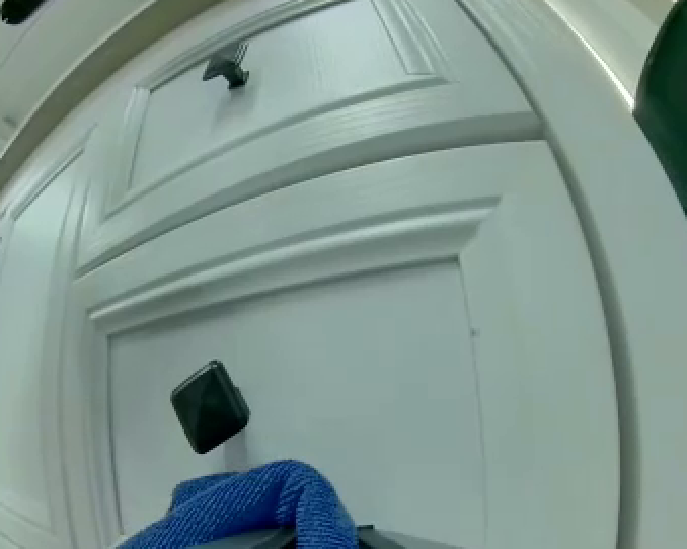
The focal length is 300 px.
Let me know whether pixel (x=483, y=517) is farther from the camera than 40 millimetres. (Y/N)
Y
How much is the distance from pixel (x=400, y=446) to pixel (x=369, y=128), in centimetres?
about 14.0 centimetres
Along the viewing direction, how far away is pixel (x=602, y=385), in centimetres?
about 8.3 centimetres
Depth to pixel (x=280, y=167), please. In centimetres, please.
about 15.5 centimetres
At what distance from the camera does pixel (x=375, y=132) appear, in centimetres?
about 14.6 centimetres
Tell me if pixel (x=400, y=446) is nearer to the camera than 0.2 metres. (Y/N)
Y
